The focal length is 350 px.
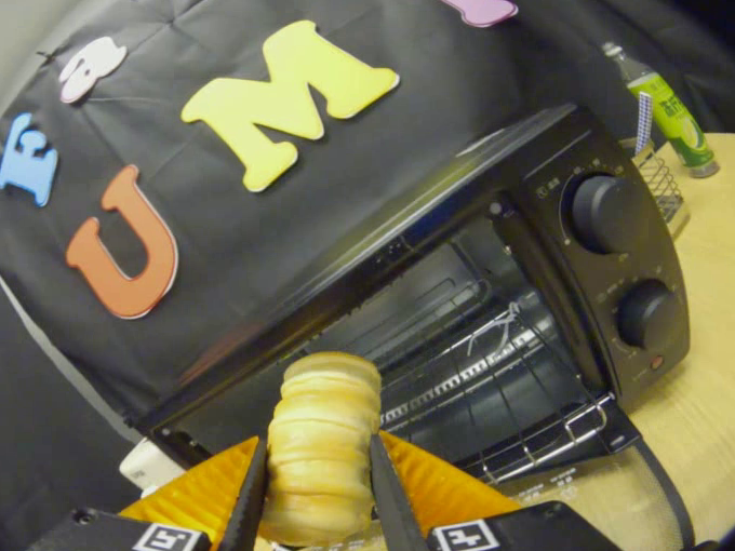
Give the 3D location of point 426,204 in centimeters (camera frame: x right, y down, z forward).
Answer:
(2.2, -3.0, 12.9)

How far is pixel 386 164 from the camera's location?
0.53 metres

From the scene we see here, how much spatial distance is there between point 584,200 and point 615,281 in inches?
1.67

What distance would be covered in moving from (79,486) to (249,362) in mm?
784

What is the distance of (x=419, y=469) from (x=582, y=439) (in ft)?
0.42

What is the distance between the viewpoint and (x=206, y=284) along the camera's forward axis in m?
0.58

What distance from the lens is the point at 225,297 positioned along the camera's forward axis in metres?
0.58

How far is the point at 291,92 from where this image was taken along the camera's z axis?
0.54 m

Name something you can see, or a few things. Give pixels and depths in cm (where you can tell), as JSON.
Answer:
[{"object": "green bottle", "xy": [673, 118]}, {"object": "pale ridged bread roll", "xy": [322, 442], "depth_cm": 12.0}, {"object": "wire rack", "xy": [484, 372]}, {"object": "black cable", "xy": [672, 500]}, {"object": "black toaster oven", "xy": [598, 280], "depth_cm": 12.8}, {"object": "small wire basket", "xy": [663, 186]}]

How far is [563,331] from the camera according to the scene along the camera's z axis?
149mm

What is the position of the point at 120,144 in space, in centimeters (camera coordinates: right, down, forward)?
(-52.2, -35.5, 59.0)

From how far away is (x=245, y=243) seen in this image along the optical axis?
56.8cm

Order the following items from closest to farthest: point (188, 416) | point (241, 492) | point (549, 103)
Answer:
point (241, 492)
point (188, 416)
point (549, 103)

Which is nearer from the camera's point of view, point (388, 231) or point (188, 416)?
point (388, 231)

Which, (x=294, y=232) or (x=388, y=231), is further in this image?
(x=294, y=232)

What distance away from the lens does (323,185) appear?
1.786 ft

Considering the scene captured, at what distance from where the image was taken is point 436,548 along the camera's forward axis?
0.181 feet

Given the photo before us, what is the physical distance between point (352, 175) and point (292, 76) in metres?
0.26
